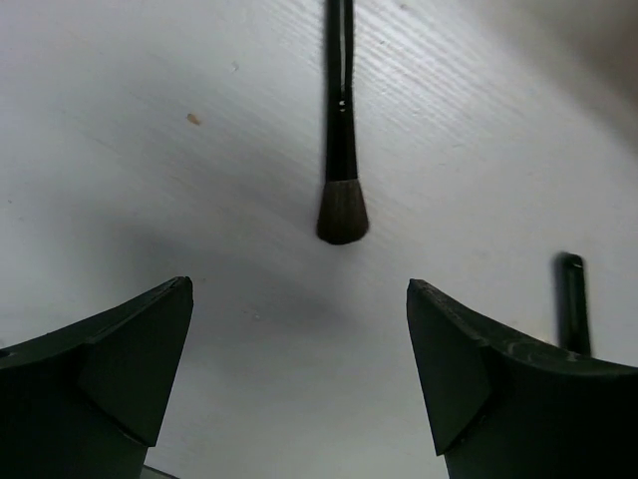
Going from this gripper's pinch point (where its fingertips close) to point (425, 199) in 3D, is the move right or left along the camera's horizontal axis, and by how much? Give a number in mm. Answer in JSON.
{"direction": "right", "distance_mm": 61}

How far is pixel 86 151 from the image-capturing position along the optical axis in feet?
0.58

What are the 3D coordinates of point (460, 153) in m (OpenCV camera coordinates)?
(0.070, -0.042, 0.184)

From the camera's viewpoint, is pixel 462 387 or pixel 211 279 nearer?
pixel 462 387

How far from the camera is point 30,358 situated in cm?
7.1

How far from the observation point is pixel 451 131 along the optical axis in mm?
180

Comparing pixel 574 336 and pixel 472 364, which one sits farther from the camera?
pixel 574 336

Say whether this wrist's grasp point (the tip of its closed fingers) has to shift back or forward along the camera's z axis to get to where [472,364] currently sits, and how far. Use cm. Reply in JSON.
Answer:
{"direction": "back", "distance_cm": 6.2}

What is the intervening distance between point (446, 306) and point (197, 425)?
0.19 meters

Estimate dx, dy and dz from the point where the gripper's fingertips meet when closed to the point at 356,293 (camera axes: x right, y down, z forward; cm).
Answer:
(2.9, 1.0, 5.9)

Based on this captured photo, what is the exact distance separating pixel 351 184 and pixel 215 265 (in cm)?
8.0

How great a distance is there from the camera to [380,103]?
17.4 cm

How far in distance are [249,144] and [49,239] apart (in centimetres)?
11.2

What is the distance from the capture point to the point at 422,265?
0.669 ft

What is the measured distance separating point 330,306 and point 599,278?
5.79 inches

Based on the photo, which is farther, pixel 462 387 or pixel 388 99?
pixel 388 99

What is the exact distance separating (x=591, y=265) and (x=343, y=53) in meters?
0.17

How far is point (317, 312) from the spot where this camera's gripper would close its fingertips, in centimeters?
6.6

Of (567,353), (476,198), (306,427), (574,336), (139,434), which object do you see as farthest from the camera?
(306,427)

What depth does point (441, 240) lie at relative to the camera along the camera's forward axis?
199 millimetres

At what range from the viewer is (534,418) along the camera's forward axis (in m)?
0.06

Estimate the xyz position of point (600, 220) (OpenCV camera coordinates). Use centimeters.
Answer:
(14.8, -1.2, 19.8)

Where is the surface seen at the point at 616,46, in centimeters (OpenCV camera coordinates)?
(13.3, -8.6, 16.9)

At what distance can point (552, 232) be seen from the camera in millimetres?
199

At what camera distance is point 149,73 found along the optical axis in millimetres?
167

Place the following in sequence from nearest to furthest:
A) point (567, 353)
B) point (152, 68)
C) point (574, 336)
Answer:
point (567, 353) → point (152, 68) → point (574, 336)
